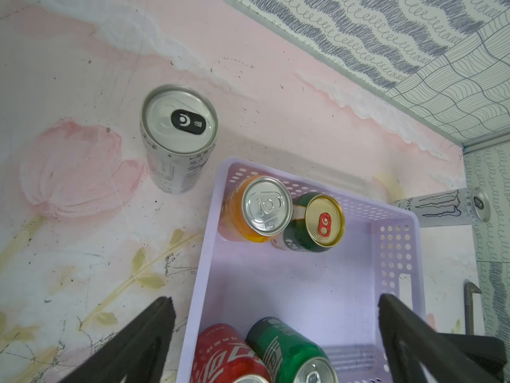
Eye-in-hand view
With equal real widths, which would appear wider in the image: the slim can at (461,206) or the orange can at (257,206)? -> The orange can
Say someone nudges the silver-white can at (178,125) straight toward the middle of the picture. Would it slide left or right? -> Right
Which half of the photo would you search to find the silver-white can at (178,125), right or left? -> Left
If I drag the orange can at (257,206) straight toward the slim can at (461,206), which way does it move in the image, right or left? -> Right
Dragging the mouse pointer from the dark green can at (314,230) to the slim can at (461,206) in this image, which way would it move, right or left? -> Right
